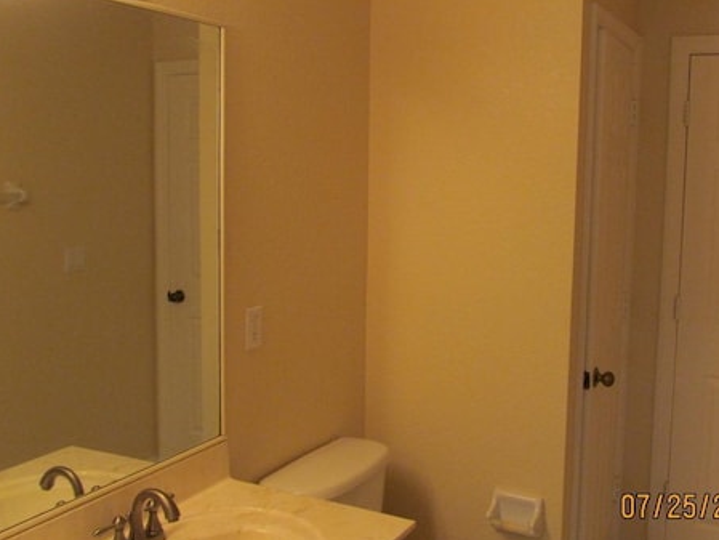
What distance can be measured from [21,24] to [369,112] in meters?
1.27

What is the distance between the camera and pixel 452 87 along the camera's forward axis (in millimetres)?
2422

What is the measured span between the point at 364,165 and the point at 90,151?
1077 mm

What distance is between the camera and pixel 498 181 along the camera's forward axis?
2.38 meters

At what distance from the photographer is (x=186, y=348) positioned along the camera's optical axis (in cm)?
194

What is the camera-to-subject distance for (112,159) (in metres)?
1.71

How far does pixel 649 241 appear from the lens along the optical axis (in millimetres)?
3000

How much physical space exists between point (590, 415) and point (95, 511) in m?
1.55

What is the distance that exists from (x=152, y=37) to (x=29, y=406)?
797mm

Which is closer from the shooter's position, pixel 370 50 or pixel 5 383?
pixel 5 383

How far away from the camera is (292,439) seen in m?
2.34

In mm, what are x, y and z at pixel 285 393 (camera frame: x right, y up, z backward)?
(-206, -347, -2297)

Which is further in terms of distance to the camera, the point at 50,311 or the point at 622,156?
the point at 622,156

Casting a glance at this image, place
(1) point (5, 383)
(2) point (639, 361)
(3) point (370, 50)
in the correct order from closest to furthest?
1. (1) point (5, 383)
2. (3) point (370, 50)
3. (2) point (639, 361)

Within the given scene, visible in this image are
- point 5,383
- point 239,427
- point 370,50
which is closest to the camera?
point 5,383

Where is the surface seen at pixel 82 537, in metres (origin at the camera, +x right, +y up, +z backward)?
(-0.54, -0.53, -1.65)

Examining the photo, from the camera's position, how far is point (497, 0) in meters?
2.31

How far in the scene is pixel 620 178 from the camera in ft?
8.98

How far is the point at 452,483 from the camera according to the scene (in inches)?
102

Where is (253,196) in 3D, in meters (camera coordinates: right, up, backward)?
(-0.27, 0.19, -2.09)

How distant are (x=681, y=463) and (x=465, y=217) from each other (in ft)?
4.73

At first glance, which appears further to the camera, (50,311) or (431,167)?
(431,167)

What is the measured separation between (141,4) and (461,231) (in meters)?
1.18
